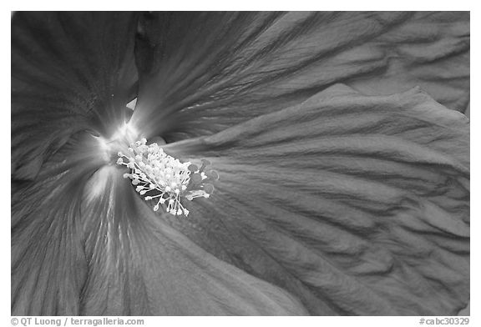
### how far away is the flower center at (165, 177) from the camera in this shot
About 12.0 inches.

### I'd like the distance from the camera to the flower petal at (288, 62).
About 12.0 inches.

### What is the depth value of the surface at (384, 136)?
About 11.9 inches.

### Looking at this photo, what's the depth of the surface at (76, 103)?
About 11.5 inches.

